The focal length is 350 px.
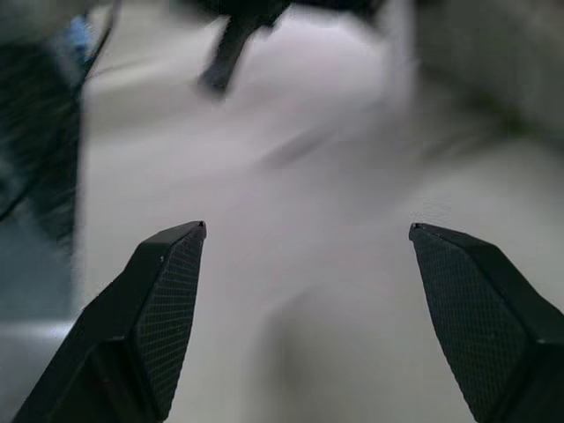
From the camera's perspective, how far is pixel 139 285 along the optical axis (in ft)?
0.210

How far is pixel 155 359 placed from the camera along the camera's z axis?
0.063 metres

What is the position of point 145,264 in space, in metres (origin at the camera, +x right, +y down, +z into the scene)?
(-0.026, 0.011, 0.069)

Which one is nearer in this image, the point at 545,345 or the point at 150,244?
the point at 545,345

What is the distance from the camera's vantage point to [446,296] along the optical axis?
0.082 m

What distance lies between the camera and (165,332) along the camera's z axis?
6.8 cm

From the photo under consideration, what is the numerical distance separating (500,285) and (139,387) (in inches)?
2.70

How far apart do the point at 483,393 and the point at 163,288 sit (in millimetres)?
65

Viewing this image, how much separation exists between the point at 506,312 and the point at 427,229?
0.117ft

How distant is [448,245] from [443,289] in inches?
0.43

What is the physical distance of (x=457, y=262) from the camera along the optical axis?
7.7 centimetres

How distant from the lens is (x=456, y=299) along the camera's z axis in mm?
77

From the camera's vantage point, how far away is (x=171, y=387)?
7.1 cm

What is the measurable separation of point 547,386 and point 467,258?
0.025m

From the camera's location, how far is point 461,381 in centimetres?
7.3

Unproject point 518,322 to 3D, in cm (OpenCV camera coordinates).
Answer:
(4.1, 1.9, 5.9)

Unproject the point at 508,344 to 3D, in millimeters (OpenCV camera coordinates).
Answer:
(40, 23, 61)

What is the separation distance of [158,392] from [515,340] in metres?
0.065

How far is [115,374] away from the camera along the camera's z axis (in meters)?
0.057
